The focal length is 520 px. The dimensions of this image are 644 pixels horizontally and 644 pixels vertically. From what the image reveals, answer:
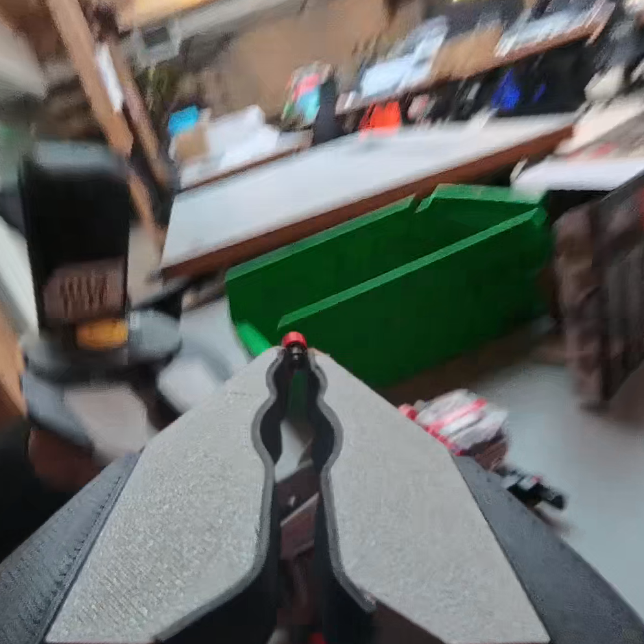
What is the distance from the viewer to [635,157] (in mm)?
397

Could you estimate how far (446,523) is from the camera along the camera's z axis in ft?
0.256

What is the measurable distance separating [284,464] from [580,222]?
261 mm

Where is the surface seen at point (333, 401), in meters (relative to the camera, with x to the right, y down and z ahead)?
(0.002, 0.018, 0.110)

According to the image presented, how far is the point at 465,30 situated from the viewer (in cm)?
487.3

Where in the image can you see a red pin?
(294, 340)

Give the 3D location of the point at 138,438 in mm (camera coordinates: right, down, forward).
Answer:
(-71, 47, 195)

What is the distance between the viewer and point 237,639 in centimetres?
6.4

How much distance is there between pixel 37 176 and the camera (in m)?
0.223

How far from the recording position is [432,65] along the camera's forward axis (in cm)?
371.5

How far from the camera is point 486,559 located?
0.072m

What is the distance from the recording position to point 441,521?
3.09 inches
